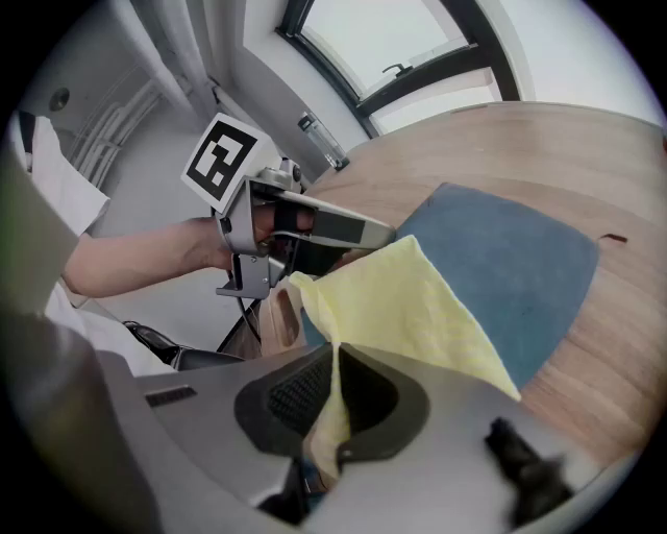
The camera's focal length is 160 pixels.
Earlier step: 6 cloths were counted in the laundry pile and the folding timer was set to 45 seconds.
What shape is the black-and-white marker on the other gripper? The marker is square.
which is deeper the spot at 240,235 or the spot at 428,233 It's the spot at 428,233.
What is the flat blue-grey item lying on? On the wooden table.
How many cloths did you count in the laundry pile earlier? There were 6 cloths in the laundry pile.
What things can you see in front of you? I can see a yellow cloth, a blue-grey cloth, a wooden table, a person's arm with a hand-held gripper, a clear bottle-like container and a window.
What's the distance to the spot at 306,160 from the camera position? It's 140.6 cm away.
